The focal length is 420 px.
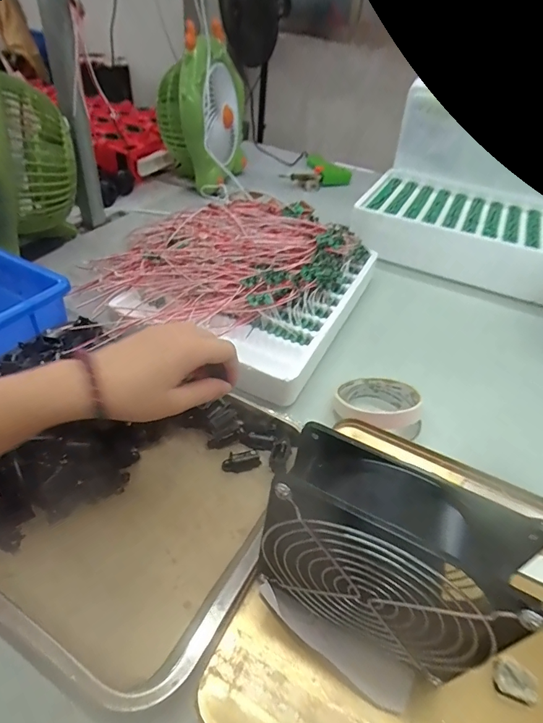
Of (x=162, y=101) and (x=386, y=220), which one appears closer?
(x=386, y=220)

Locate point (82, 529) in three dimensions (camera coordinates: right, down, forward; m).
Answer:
(-0.155, 0.138, 0.341)

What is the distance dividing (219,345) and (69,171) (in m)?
0.47

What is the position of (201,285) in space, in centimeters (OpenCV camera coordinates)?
(-8.6, -9.4, 51.7)

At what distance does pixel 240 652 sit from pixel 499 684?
146 mm

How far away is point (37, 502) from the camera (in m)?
0.34

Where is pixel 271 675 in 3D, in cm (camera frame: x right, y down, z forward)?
(0.0, 17.4, 23.1)

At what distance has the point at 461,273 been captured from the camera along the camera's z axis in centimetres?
68.9

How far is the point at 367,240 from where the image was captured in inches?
27.19

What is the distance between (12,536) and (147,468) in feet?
0.37

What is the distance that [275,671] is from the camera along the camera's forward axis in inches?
9.14

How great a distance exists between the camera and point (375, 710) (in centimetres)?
22.3

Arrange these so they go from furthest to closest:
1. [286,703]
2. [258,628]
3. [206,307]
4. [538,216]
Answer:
[538,216], [206,307], [258,628], [286,703]

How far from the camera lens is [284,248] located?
592 millimetres

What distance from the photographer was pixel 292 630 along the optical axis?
0.808 feet

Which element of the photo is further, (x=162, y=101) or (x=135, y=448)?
(x=162, y=101)

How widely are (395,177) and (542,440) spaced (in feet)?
1.90

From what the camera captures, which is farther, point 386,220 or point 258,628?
point 386,220

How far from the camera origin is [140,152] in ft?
3.04

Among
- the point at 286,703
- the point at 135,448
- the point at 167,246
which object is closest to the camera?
the point at 286,703

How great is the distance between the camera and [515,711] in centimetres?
22.7

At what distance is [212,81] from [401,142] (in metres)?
0.39

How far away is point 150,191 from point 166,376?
30.58 inches
